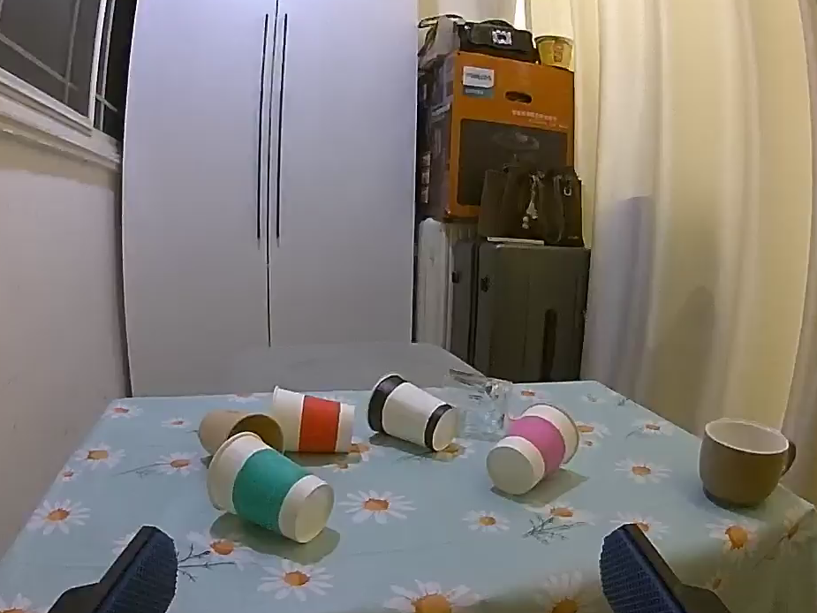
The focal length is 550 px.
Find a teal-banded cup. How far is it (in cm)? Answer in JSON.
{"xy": [254, 482], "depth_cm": 42.4}
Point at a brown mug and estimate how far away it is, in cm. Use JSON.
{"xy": [745, 458], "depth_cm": 45.3}
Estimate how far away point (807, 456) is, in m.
0.795
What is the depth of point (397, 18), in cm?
160.8
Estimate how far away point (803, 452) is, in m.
0.802
